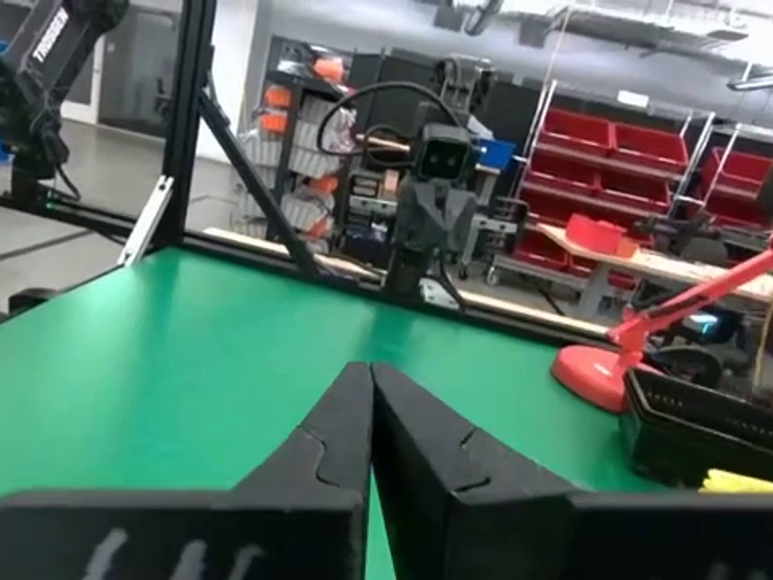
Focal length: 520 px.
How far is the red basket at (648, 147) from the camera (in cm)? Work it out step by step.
Physical size ≈ 46.9 cm
Edge pixels: (616, 142), (687, 155)
Size in pixels = √((687 - 616)² + (155 - 142)²) = 72 px
Distance = focal length · physical size / size in pixels = 520 · 46.9 / 72 = 338.7 cm
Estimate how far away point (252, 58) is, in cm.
397.8
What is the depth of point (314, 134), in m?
2.576
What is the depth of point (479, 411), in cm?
49.6
